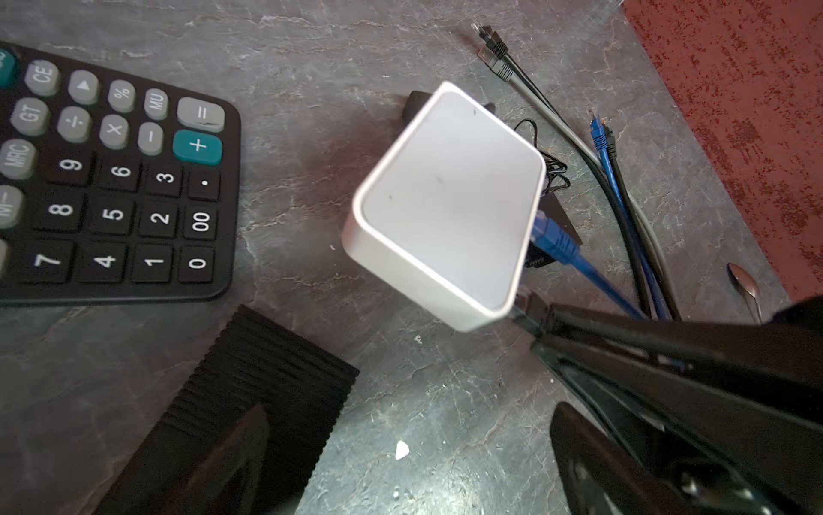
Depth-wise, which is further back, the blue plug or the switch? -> the blue plug
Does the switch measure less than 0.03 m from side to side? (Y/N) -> N
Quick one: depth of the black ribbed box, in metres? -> roughly 0.134 m
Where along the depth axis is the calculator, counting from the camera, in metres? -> roughly 0.139 m
